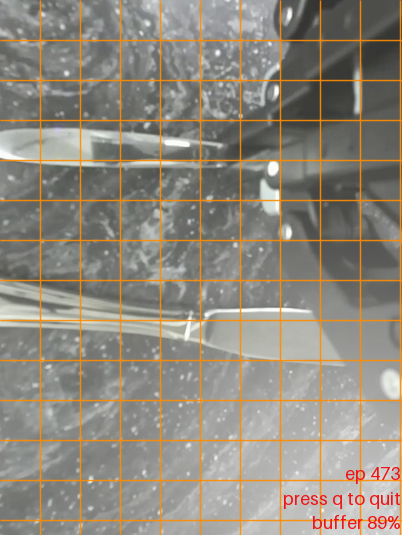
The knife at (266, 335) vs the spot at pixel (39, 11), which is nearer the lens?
The spot at pixel (39, 11).

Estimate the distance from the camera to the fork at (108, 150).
Approx. 0.157 m.

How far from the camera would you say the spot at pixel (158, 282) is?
Approx. 0.167 m.

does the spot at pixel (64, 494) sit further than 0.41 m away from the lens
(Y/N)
N.

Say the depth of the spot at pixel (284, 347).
Approx. 0.179 m.

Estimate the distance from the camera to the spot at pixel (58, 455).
Approx. 0.165 m.

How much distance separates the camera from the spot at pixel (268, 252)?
Approx. 0.177 m.

